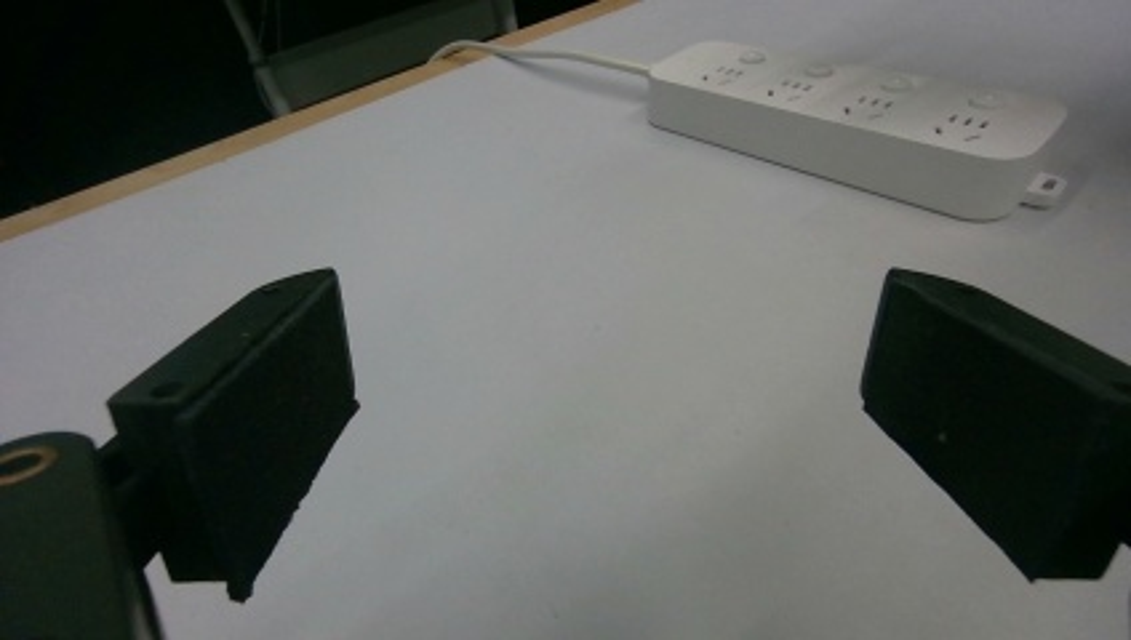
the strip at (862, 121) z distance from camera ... 28 cm
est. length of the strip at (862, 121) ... 20 cm
